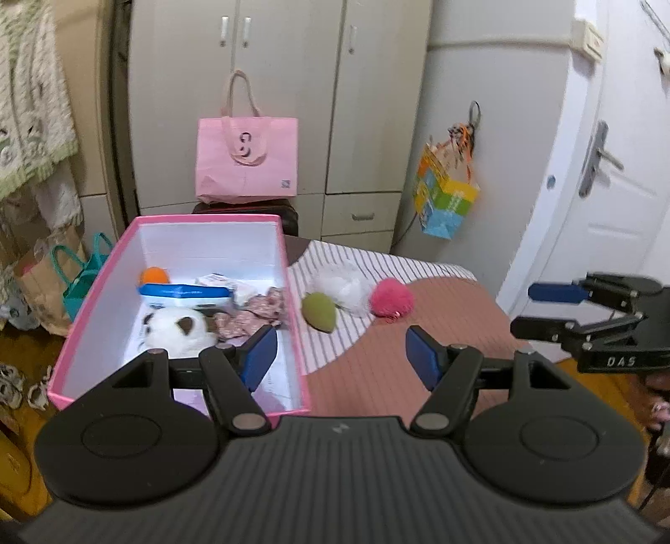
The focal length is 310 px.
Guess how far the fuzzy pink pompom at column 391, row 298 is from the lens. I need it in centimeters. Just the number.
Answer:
42.1
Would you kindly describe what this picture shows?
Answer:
In a room with pale cupboards and a white door, black gripper jaws with blue pads are in front of a table holding a pink-edged white box of assorted items, with a few small objects lying beside it.
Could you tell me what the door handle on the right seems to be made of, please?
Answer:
Silver-coloured metal
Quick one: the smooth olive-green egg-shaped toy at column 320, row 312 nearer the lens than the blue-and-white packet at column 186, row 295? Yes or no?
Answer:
No.
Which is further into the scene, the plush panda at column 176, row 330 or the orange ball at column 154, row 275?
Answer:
orange ball
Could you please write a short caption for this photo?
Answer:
A robot's grippers face a table with an open box and a few small, soft-looking items.
